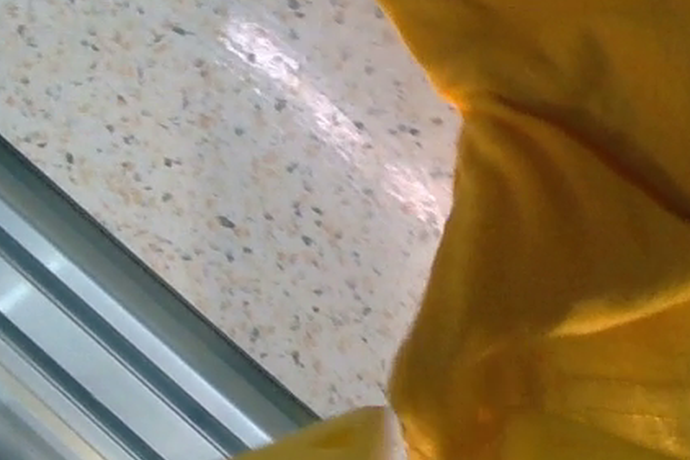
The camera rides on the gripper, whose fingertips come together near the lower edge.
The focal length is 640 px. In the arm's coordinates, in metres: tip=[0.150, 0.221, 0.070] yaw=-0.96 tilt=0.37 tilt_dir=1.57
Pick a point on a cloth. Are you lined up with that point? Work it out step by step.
Cloth: at (682, 13)
Going straight down, the gripper lands at: (466, 404)
Offset right in the picture ≈ 0.029 m
Offset up in the picture ≈ 0.060 m
Picture right, in the arm's axes = (cos(yaw), sin(yaw)) = (cos(-0.96), sin(-0.96)) = (0.574, -0.819)
Picture up, in the arm's axes = (-sin(yaw), cos(yaw)) = (0.819, 0.574)
Move = offset right × picture right + offset up × picture up = 0.029 × (0.574, -0.819) + 0.060 × (0.819, 0.574) = (0.066, 0.011) m
Goal = tip + move = (0.150, 0.221) + (0.066, 0.011) = (0.216, 0.232) m
Length of the move = √(0.066² + 0.011²) = 0.067 m
Lined up (within 0.02 m)? 0.067 ≥ 0.02, so no
